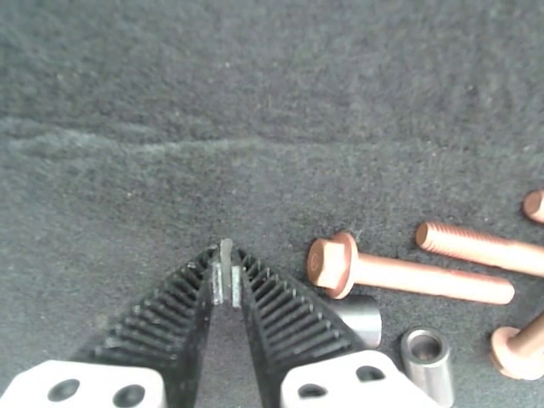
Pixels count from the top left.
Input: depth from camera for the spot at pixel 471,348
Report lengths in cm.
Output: 15.1 centimeters.
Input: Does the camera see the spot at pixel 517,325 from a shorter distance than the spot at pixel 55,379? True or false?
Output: False.
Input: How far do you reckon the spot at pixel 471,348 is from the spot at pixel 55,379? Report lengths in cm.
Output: 14.5 centimeters.
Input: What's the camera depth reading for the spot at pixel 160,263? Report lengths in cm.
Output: 12.6 centimeters.
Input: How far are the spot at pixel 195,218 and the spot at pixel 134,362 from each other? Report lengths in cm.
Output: 4.9 centimeters.
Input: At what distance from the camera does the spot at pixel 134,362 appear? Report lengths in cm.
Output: 8.1 centimeters.
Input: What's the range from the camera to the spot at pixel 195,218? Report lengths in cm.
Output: 12.1 centimeters.
